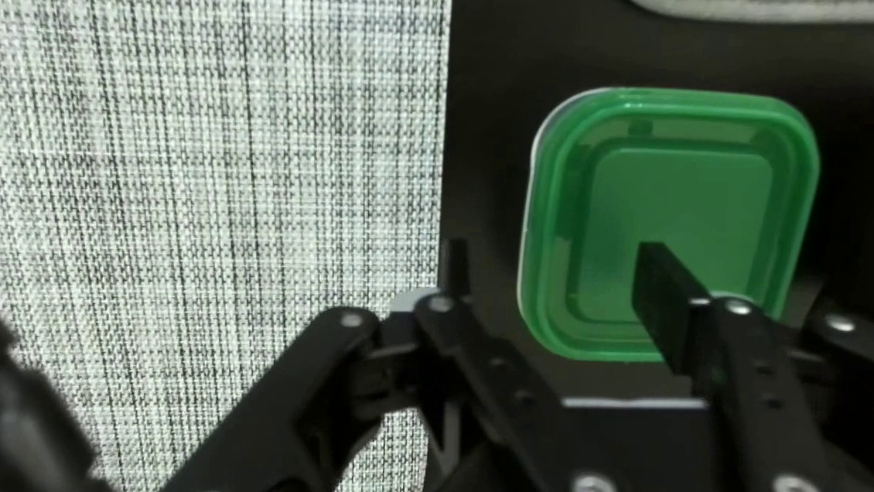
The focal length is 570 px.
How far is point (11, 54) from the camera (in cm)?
17.8
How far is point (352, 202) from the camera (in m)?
0.202
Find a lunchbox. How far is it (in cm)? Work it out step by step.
Position in the image: (539, 155)
Opposite edges: (523, 216), (804, 239)
Apparent size = sqrt((804 - 523)**2 + (239 - 216)**2) = 282 px
Real size ~ 8.8 cm
Depth = focal length * real size / apparent size = 570 * 8.8 / 282 = 17.8 cm
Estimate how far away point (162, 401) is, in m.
0.223
